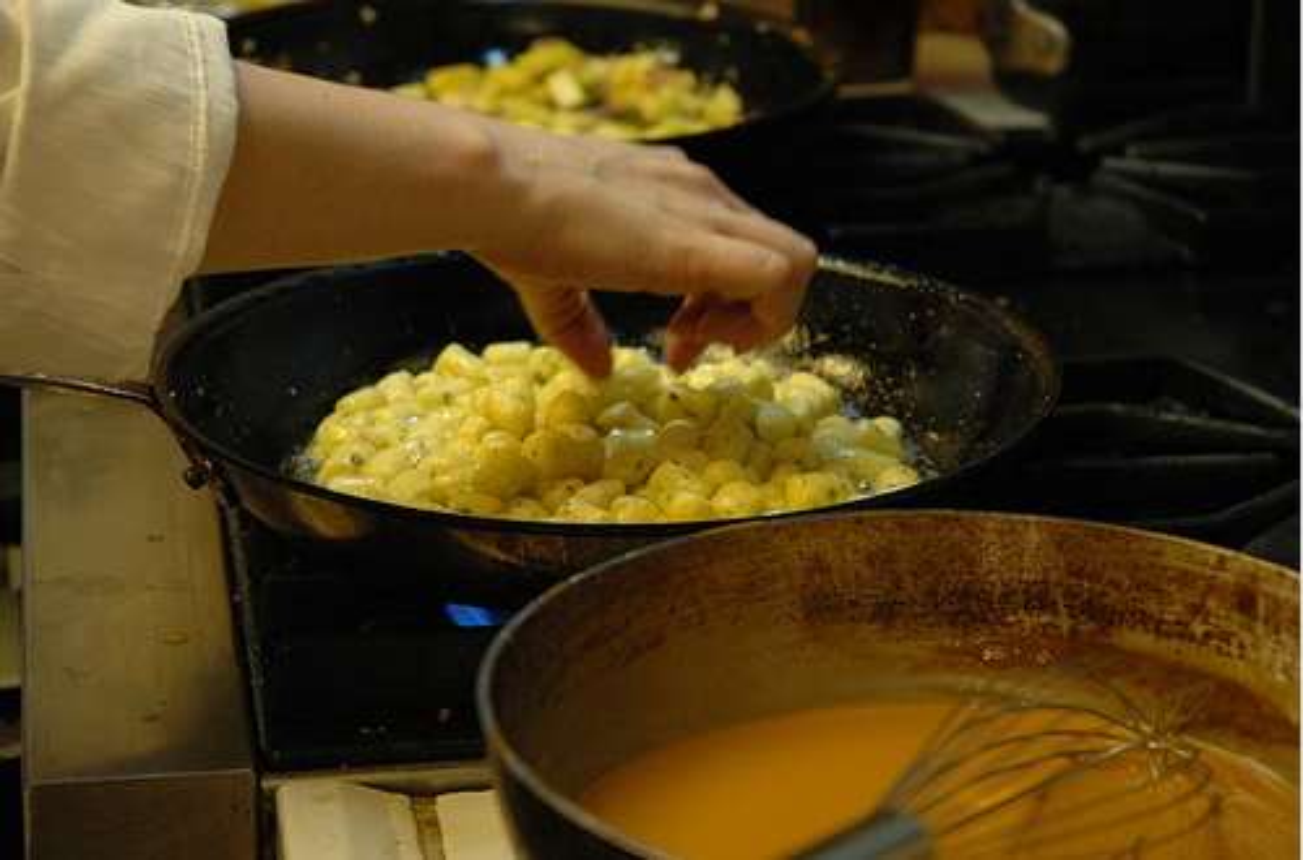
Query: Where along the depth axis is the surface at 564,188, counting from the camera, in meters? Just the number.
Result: 1.095
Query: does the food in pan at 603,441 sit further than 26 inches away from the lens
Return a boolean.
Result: true
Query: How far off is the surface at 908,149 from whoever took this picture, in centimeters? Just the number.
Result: 161.5
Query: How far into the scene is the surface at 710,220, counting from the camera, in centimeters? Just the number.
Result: 114.2
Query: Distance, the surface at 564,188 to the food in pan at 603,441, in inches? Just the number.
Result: 5.4
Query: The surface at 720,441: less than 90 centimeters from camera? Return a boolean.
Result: false
